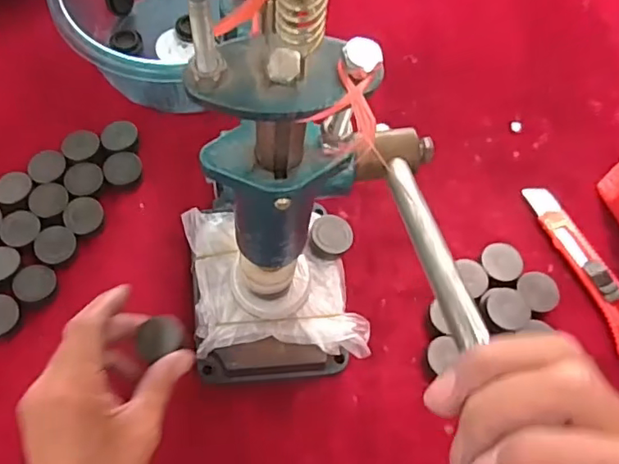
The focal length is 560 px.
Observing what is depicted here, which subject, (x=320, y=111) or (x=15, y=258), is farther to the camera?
(x=15, y=258)

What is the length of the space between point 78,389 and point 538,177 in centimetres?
42.6

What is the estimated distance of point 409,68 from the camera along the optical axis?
0.562 metres

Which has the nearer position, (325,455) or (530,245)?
(325,455)

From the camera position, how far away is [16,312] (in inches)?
16.23

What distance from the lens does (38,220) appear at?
0.442m

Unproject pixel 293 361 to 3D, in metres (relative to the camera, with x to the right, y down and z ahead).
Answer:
(-0.012, 0.095, 0.403)

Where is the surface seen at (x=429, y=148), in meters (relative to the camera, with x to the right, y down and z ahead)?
(0.065, -0.045, 0.321)

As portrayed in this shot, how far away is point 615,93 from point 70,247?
52.7 cm

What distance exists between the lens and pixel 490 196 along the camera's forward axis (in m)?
0.512

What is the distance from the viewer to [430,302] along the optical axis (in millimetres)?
455

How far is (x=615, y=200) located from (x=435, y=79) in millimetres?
191

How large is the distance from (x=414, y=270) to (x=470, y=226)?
0.210 ft

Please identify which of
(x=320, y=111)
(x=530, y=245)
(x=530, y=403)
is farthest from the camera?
(x=530, y=245)

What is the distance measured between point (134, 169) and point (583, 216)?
391 mm

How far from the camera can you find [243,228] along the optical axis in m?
0.314

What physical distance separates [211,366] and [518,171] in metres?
0.324

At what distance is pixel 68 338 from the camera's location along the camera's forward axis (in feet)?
1.009

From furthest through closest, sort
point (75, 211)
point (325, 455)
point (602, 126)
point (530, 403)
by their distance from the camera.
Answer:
1. point (602, 126)
2. point (75, 211)
3. point (325, 455)
4. point (530, 403)

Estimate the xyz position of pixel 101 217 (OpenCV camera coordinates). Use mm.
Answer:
(-177, -12, 457)

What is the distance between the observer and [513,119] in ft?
1.829

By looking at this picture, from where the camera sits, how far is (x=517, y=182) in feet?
1.710

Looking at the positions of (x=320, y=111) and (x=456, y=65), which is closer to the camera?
(x=320, y=111)
